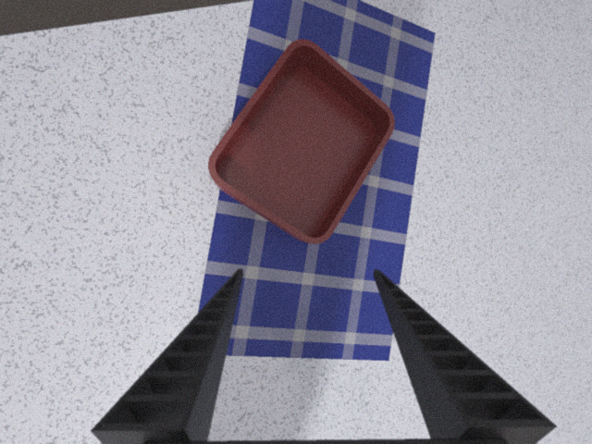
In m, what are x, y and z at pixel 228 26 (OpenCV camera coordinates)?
(-0.067, -0.192, 0.229)

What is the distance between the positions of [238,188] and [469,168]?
0.948 ft

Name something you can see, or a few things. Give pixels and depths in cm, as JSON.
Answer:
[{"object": "tray", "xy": [302, 143], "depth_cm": 24.3}]

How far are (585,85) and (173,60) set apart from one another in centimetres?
56.7

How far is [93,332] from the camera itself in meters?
0.201

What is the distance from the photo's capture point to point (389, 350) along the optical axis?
10.60 inches

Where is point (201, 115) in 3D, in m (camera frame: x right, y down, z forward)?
(-0.090, -0.102, 0.223)

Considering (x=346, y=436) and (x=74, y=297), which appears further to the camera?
(x=346, y=436)

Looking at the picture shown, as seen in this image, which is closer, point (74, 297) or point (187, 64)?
point (74, 297)

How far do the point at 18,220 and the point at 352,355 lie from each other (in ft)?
1.087

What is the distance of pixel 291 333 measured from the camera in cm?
24.2

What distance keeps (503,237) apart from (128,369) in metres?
0.452

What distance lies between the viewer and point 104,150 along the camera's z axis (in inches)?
8.02

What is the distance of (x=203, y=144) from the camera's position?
22.3cm

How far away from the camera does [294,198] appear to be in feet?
0.788

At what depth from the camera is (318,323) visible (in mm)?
249

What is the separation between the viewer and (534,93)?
0.326m
